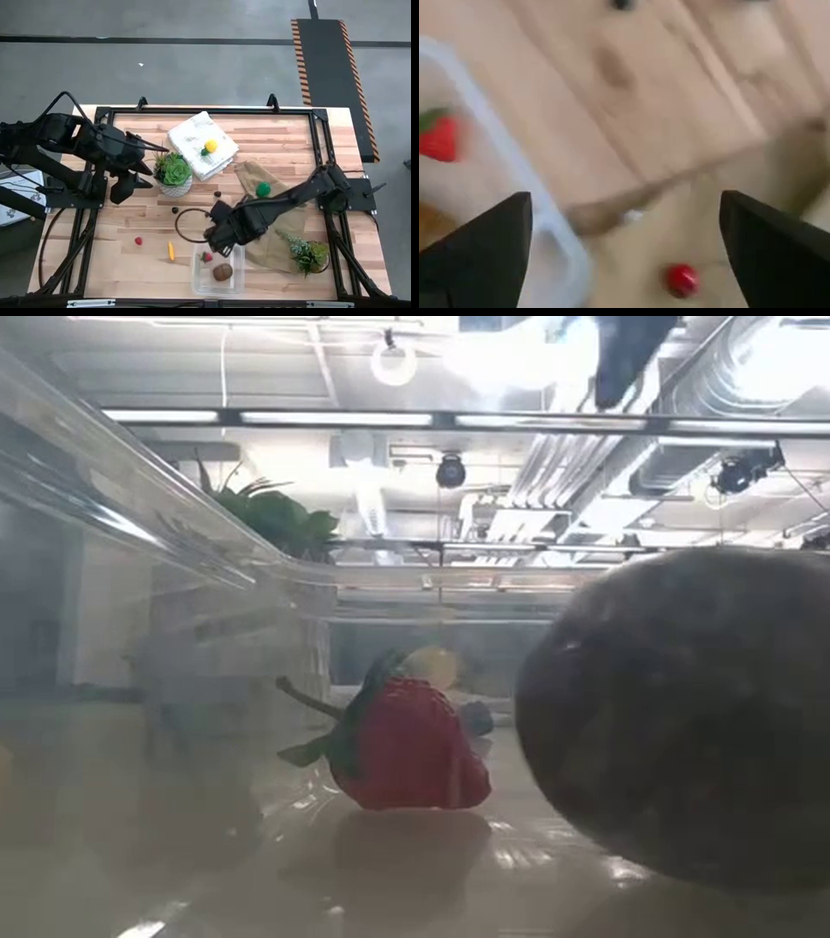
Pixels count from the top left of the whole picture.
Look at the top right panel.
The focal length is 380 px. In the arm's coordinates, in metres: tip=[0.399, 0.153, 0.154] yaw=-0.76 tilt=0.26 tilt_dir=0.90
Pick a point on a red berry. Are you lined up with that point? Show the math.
Red berry: at (681, 277)
Going straight down, the gripper lands at: (615, 144)
Error right in the picture ~ 0.046 m
Error up in the picture ~ -0.092 m
Picture right, in the arm's axes = (cos(yaw), sin(yaw)) = (cos(-0.76), sin(-0.76)) = (0.725, -0.689)
Picture up, in the arm's axes = (-sin(yaw), cos(yaw)) = (0.689, 0.725)
Move = error right * picture right + error up * picture up = 0.046 * (0.725, -0.689) + (-0.092) * (0.689, 0.725) = (-0.030, -0.098) m
Goal = tip + move = (0.399, 0.153) + (-0.030, -0.098) = (0.369, 0.055) m
Distance to move = sqrt((-0.030)**2 + (-0.098)**2) = 0.102 m
Lined up (within 0.02 m)? 0.102 >= 0.02, so no
